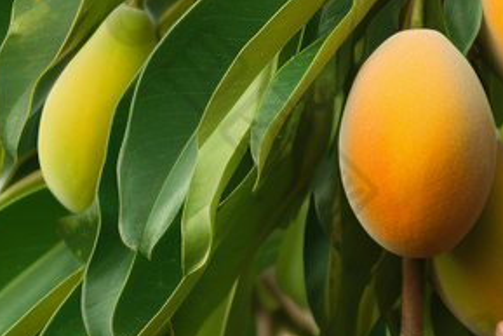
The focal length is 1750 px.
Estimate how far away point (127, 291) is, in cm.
73.8
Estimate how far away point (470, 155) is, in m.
0.697
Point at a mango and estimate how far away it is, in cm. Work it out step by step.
Position in the image: (416, 145)
Endpoints: (416, 32), (418, 258)
Size in the image = √((418 − 416)² + (258 − 32)²) = 226 px
Physical size ≈ 9.0 cm
Distance from the camera = focal length × physical size ÷ size in the image = 1750 × 9.0 ÷ 226 = 69.7 cm
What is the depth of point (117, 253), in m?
0.750
